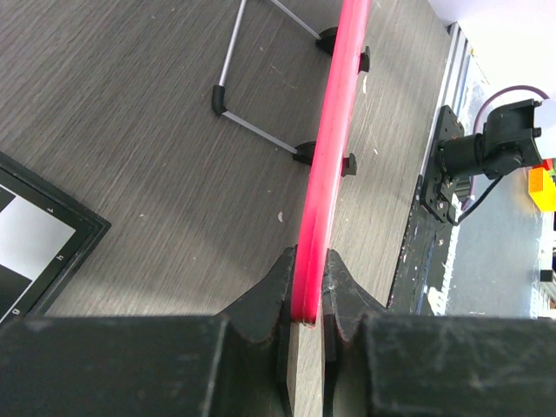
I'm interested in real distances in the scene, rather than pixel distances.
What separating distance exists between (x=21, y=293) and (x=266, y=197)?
20.1 centimetres

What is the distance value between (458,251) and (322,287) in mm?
554

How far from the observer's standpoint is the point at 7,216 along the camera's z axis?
0.741ft

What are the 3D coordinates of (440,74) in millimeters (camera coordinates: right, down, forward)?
(282, -233, 626)

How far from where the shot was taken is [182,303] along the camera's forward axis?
300 millimetres

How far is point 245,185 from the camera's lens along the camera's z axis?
351mm

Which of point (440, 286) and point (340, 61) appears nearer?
point (340, 61)

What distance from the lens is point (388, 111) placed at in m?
0.511

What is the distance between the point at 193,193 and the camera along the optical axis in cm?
31.8

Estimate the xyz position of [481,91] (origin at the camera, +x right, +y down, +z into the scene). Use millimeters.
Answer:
(419, -241, 732)

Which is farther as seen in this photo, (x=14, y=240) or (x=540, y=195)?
(x=540, y=195)

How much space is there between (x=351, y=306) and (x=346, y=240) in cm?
34.4

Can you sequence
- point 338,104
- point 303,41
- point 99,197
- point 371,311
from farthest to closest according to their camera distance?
point 303,41, point 99,197, point 338,104, point 371,311

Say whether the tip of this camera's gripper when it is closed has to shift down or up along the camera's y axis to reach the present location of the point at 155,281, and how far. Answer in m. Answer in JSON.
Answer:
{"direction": "down", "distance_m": 0.036}

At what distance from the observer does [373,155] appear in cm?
47.8

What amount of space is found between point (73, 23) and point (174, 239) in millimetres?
169

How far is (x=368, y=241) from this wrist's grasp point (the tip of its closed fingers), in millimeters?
317

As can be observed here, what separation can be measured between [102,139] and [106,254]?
8.2cm

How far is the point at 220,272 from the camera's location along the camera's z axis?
12.75 inches

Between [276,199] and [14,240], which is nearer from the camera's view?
[14,240]

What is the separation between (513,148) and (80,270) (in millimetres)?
499

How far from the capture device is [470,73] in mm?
709

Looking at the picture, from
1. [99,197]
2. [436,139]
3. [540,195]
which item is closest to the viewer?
[99,197]

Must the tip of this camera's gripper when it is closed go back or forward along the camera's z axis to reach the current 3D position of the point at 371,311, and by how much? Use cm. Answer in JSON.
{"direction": "back", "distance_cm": 6.5}

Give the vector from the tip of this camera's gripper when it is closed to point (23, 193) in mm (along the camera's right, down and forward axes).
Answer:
(-159, -28, 83)

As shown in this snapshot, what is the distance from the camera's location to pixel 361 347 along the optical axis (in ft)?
0.134

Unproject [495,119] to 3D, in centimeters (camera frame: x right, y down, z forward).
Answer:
(30.1, -12.4, 49.1)
